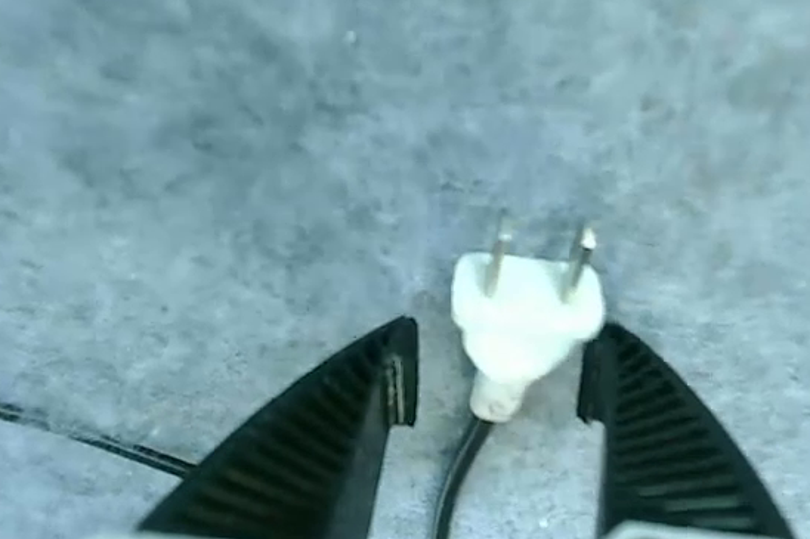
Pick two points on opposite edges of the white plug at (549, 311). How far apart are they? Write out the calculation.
Actual size ≈ 2.4 cm
Endpoints: (458, 324), (603, 304)
Apparent size = √((603 − 458)² + (324 − 304)²) = 146 px
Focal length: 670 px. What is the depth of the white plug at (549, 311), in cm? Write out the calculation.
Depth = focal length × actual size / apparent size = 670 × 2.4 / 146 = 11.0 cm
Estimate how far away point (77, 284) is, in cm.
12.7
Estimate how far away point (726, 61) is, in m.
0.084
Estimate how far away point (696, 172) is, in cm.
9.6
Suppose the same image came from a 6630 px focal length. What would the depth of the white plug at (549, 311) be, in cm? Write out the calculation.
Depth = focal length × actual size / apparent size = 6630 × 2.4 / 146 = 109.0 cm
